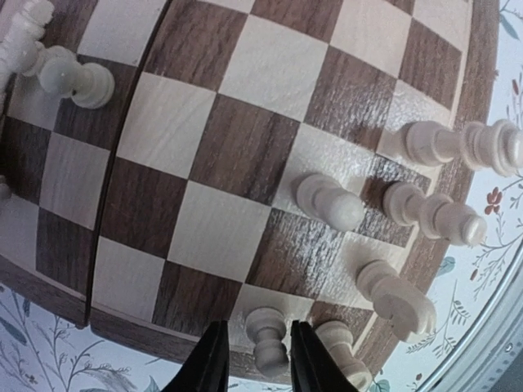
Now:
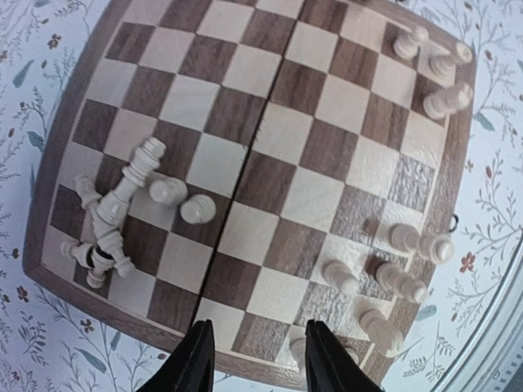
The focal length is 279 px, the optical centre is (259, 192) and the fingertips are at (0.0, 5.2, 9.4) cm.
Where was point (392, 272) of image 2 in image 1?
[412, 195]
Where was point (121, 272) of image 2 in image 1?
out of view
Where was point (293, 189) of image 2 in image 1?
[241, 48]
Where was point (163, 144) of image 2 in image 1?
[50, 3]
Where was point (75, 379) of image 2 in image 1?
[2, 353]
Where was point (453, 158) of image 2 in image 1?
[484, 44]
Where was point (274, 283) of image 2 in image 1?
[210, 211]
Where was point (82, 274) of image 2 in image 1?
out of view
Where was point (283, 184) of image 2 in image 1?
[224, 42]
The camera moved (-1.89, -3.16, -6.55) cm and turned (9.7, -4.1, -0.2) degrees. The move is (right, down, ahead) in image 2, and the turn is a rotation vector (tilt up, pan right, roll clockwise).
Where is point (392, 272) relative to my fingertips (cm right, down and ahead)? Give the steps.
Match in image 1: (412, 195)
Lens distortion: too large to triangulate
Depth ≈ 14.7 cm
Right of the camera ≈ 7.9 cm
Down from the camera ≈ 4.7 cm
From the fingertips = (right, down, depth) - fingertips = (7.9, 4.7, 14.7) - (0.0, 5.2, 9.4) = (7.9, -0.5, 5.3) cm
Between the fingers? no
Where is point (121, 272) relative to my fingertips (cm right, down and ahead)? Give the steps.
Match in image 1: out of view, so can't triangulate
Depth ≈ 14.5 cm
Right of the camera ≈ -8.1 cm
Down from the camera ≈ 4.7 cm
From the fingertips = (right, down, depth) - fingertips = (-8.1, 4.7, 14.5) - (0.0, 5.2, 9.4) = (-8.1, -0.5, 5.1) cm
Between the fingers? no
